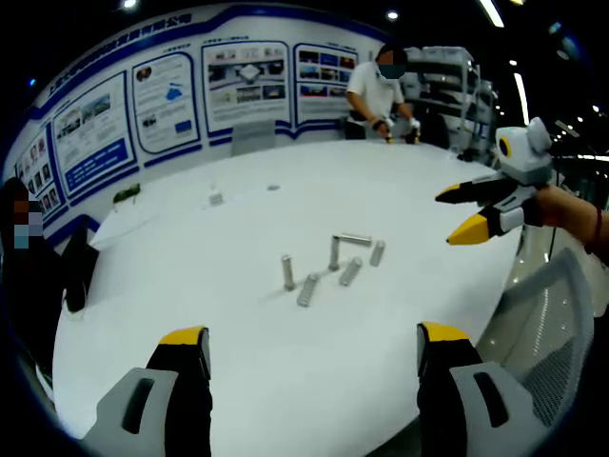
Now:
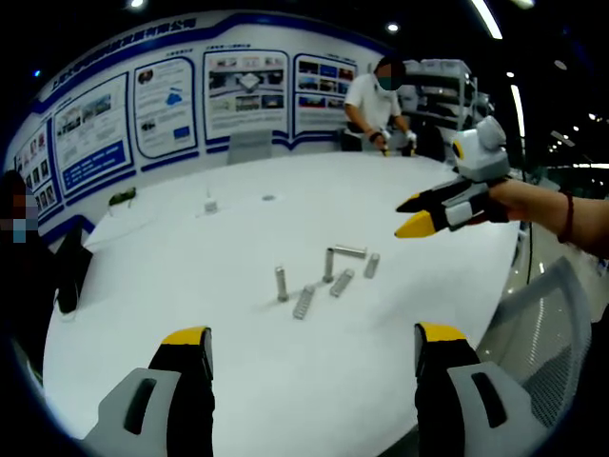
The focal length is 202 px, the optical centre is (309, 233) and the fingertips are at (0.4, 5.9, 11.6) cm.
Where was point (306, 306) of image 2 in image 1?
[310, 293]
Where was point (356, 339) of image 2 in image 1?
[362, 328]
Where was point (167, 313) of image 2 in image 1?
[171, 309]
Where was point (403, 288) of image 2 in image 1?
[410, 277]
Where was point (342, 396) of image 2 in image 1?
[346, 386]
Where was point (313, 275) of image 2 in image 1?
[318, 263]
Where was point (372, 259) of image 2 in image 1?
[377, 247]
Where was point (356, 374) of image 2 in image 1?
[361, 364]
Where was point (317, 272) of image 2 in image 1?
[322, 260]
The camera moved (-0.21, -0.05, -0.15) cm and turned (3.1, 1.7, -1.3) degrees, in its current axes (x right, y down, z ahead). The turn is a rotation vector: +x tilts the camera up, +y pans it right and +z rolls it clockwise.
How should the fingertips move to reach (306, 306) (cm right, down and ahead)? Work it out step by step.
Same point in image 1: (310, 293)
Lens distortion: small
Without the rotation = (310, 293) rotated by (-3.1, -1.7, 1.3) degrees = (302, 305)
Shift in x = 302 - 306 = -4 px, too small to triangulate
Estimated depth: about 26.3 cm
Right of the camera: about -0.4 cm
Down from the camera: about 10.0 cm
From the fingertips = (right, down, depth) - fingertips = (-0.4, 10.0, 26.3) - (0.4, 5.9, 11.6) = (-0.8, 4.1, 14.7) cm
Between the fingers? no
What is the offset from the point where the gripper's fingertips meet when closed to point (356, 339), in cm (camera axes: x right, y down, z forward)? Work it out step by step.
Same point in image 1: (362, 328)
Lens distortion: too large to triangulate
Estimated depth: about 21.9 cm
Right of the camera: about 5.8 cm
Down from the camera: about 13.0 cm
From the fingertips = (right, down, depth) - fingertips = (5.8, 13.0, 21.9) - (0.4, 5.9, 11.6) = (5.4, 7.1, 10.3) cm
Between the fingers? no
